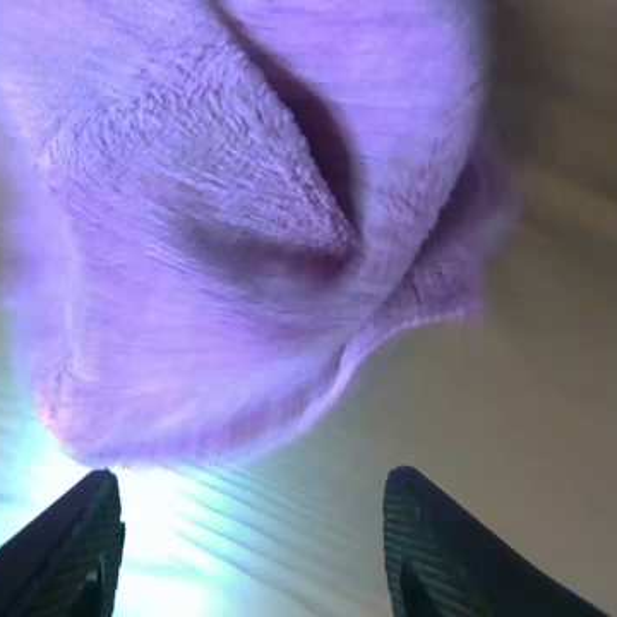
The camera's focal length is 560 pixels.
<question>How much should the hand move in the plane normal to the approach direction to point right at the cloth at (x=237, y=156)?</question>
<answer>0.2 in to the left; 1.4 in up.</answer>
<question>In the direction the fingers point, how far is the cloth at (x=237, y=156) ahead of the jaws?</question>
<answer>5.7 in.</answer>
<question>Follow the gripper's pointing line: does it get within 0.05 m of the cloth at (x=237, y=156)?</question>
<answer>Yes.</answer>
